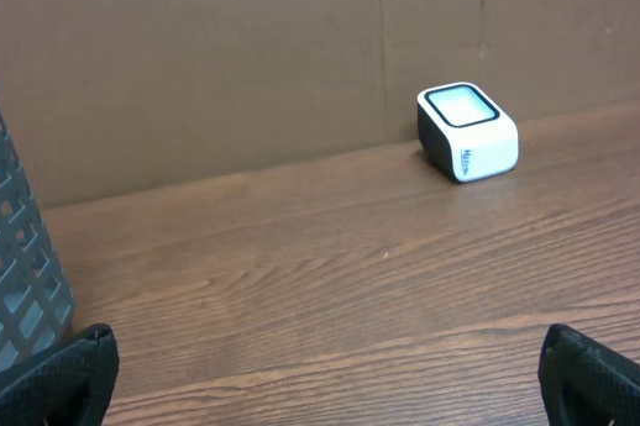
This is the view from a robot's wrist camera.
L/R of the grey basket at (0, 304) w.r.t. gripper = left
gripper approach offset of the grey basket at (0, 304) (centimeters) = 12.0
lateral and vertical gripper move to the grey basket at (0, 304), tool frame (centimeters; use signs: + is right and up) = (-19.6, -9.0)
